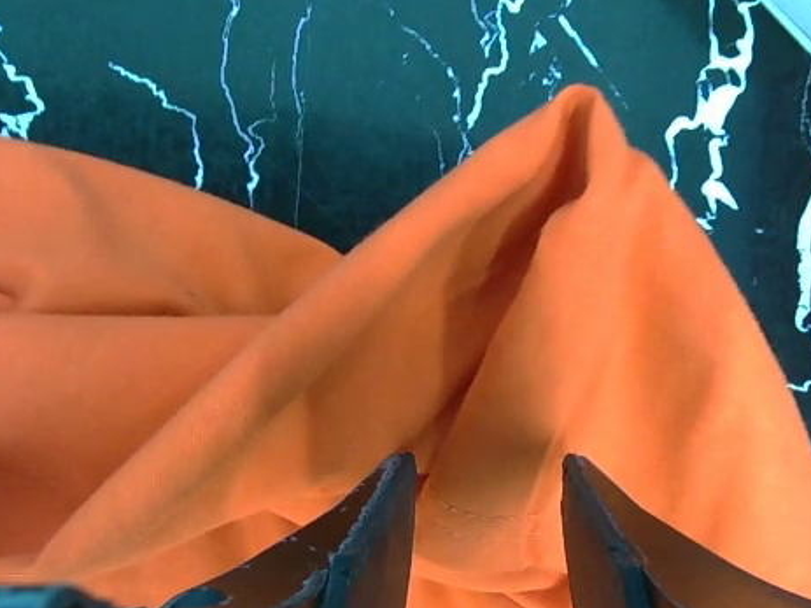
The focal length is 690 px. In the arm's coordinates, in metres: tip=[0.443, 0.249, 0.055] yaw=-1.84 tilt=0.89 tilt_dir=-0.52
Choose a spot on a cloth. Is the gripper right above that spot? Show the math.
Cloth: pixel (163, 375)
Going straight down, the gripper lands at: (478, 468)
Error right in the picture ~ -0.066 m
Error up in the picture ~ 0.021 m
Picture right, in the arm's axes = (cos(yaw), sin(yaw)) = (cos(-1.84), sin(-1.84)) = (-0.266, -0.964)
Picture up, in the arm's axes = (-sin(yaw), cos(yaw)) = (0.964, -0.266)
Move = error right * picture right + error up * picture up = -0.066 * (-0.266, -0.964) + 0.021 * (0.964, -0.266) = (0.038, 0.058) m
New position = tip + move = (0.443, 0.249) + (0.038, 0.058) = (0.481, 0.307) m
Length of the move = sqrt(0.038**2 + 0.058**2) = 0.069 m
Lined up (within 0.02 m)? 0.069 >= 0.02, so no
